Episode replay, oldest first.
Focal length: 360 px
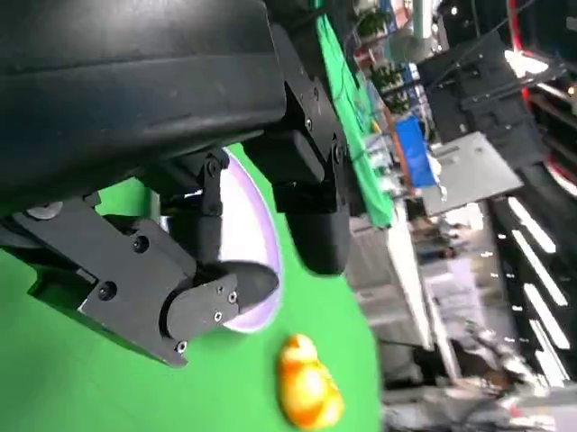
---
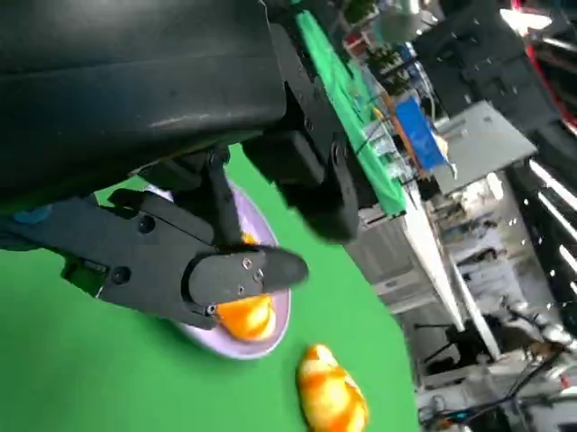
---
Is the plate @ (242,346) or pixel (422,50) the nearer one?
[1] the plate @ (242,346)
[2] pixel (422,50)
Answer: [1]
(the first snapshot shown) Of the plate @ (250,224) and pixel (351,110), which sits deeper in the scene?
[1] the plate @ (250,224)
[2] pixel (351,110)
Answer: [2]
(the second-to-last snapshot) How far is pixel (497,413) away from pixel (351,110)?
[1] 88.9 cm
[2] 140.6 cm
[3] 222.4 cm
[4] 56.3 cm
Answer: [3]
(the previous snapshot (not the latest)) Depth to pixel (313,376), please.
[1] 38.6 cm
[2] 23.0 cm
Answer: [1]
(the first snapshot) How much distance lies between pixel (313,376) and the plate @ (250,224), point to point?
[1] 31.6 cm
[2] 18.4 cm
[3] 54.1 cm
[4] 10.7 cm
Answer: [2]
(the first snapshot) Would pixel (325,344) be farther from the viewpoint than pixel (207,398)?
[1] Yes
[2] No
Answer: [1]
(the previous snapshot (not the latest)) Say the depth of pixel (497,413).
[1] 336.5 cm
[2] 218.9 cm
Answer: [2]
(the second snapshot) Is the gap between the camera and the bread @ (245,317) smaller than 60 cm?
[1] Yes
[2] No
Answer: [1]
